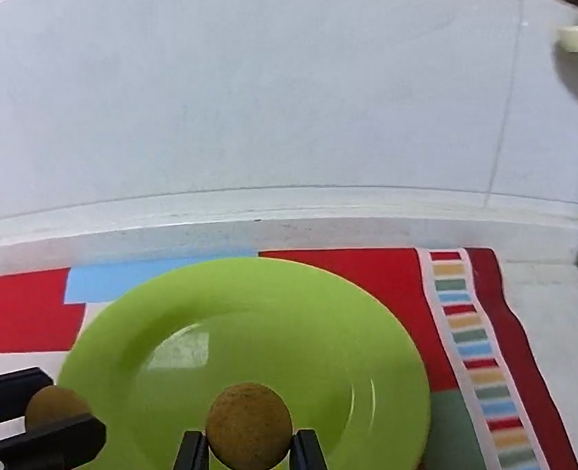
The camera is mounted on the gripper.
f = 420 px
Q1. Give me the depth of the point at (x=81, y=455).
A1. around 113 mm

Q2. Say how far the point at (x=434, y=152) is from the point at (x=185, y=180).
A2. around 196 mm

Q3. i need the depth for the patterned mat seen at (x=482, y=351)
A3. around 269 mm

Q4. Would you say the point at (x=529, y=91) or the point at (x=361, y=382) is farther from the camera?
A4. the point at (x=529, y=91)

Q5. How far away from the viewer does the point at (x=185, y=180) sit?
A5. around 319 mm

Q6. Estimate the distance from the camera to the point at (x=235, y=201).
A6. around 330 mm

Q7. Tell me the distance between the camera and the point at (x=170, y=272).
A7. around 303 mm

